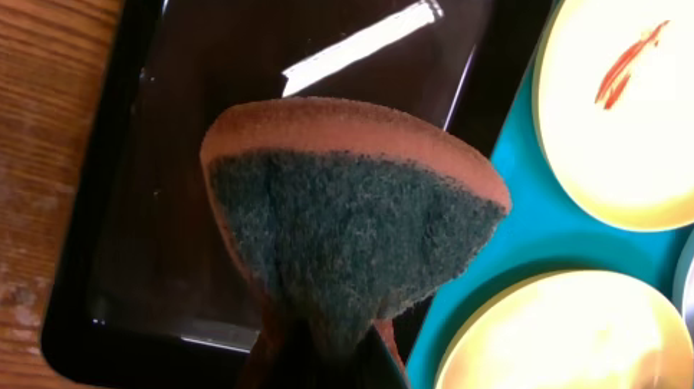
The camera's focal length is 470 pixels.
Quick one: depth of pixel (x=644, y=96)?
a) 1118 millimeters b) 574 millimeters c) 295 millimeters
c) 295 millimeters
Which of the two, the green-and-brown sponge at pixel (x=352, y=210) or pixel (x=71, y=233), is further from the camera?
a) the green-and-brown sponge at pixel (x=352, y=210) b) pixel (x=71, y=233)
b) pixel (x=71, y=233)
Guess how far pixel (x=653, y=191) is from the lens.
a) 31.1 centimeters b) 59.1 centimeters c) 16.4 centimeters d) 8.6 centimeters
a) 31.1 centimeters
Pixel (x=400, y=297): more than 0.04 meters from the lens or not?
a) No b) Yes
b) Yes
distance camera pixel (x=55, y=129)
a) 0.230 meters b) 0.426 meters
a) 0.230 meters
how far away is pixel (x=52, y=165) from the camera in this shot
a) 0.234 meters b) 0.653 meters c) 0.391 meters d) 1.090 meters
a) 0.234 meters
